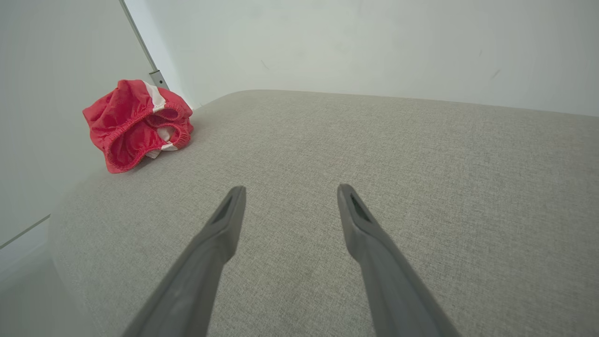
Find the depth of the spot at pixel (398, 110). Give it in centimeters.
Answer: roughly 32 cm
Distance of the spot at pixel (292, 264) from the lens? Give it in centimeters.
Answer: roughly 18 cm
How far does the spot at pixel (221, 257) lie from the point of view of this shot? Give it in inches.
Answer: roughly 3 in
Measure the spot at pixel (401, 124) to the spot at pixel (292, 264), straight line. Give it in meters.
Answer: roughly 0.22 m
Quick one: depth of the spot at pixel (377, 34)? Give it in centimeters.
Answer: roughly 48 cm
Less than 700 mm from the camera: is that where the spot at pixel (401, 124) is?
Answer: yes
